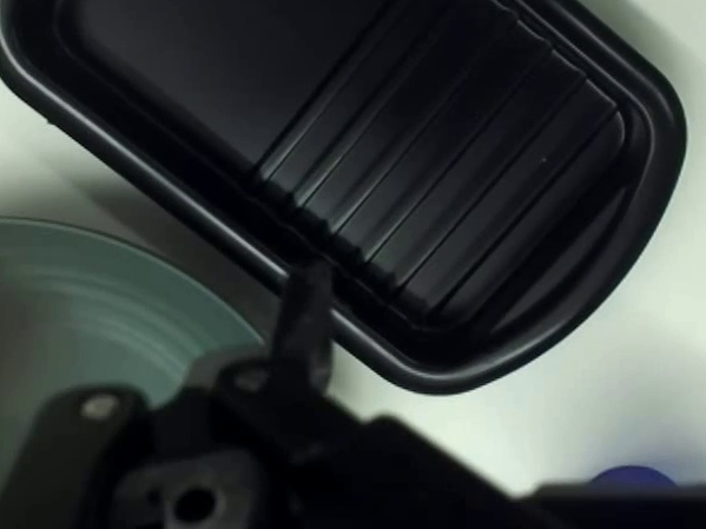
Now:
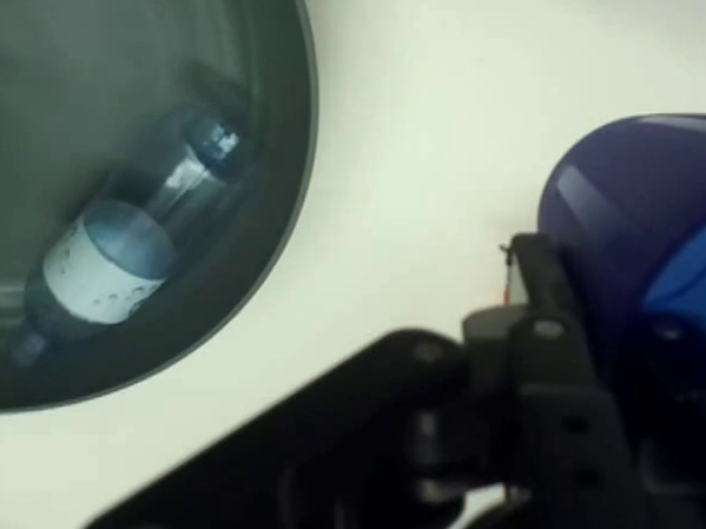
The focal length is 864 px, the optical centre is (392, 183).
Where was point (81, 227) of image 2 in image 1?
out of view
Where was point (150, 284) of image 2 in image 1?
out of view
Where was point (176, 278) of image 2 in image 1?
out of view
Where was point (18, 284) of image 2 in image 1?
out of view
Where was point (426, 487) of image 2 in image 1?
on the gripper
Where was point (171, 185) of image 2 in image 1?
out of view
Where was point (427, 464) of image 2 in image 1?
on the gripper
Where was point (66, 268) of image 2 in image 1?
out of view
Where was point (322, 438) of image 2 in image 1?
on the gripper
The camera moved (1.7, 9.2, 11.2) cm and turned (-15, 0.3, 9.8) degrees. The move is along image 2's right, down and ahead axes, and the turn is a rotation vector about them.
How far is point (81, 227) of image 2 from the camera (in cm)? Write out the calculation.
Match in image 1: out of view, so can't triangulate
Depth ≈ 28.8 cm
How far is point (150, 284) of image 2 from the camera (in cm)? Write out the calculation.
Match in image 1: out of view, so can't triangulate
Depth ≈ 29.5 cm
